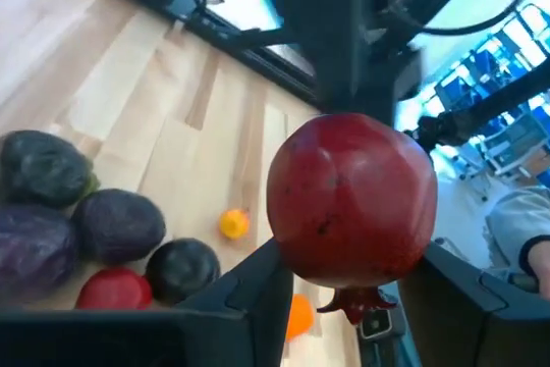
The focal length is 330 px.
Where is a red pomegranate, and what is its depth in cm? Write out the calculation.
Position in the image: (351, 181)
Opposite edges: (268, 177), (423, 252)
Size in the image = sqrt((423 - 268)^2 + (252 - 177)^2) = 172 px
True size ≈ 4.2 cm
Distance from the camera = focal length * true size / size in the image = 330 * 4.2 / 172 = 8.1 cm
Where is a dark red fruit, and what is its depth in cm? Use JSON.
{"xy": [116, 290], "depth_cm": 22.3}
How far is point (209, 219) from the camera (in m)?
0.360
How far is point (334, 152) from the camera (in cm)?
7.6
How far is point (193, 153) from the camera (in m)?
0.399
